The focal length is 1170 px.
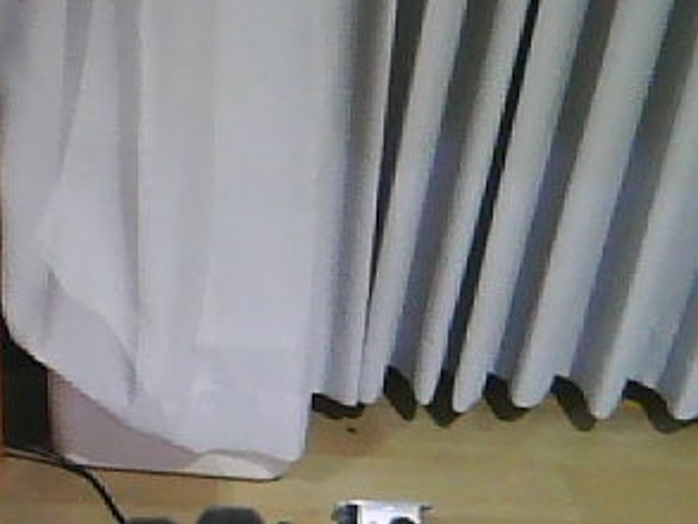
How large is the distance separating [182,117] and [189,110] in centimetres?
1.3

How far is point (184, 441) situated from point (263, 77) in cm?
48.8

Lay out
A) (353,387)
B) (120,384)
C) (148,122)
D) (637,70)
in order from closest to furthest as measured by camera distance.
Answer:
(148,122)
(120,384)
(637,70)
(353,387)

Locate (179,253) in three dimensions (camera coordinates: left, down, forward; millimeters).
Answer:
(206, -10, 1439)

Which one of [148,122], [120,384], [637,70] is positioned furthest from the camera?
[637,70]

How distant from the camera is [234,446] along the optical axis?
5.146 ft

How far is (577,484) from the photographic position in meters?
1.73

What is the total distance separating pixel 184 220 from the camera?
1430mm

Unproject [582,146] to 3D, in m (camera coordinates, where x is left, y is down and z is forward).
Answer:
(-0.304, -0.152, 1.636)

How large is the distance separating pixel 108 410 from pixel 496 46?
0.67 meters

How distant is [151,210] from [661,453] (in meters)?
0.89

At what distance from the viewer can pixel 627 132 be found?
1653mm

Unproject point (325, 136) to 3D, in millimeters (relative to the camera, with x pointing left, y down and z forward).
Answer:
(29, -150, 1438)

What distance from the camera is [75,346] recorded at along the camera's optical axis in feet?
4.70

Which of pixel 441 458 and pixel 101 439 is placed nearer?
pixel 101 439

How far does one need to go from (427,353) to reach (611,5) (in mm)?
531

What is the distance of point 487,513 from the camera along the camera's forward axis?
1.65 m

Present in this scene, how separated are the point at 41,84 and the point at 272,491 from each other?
2.082 feet

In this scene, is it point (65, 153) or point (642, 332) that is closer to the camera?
point (65, 153)

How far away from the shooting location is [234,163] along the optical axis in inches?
56.45

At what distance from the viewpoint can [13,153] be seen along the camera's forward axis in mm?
1391

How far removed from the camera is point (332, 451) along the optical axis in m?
1.72

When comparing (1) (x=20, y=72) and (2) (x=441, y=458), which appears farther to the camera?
(2) (x=441, y=458)
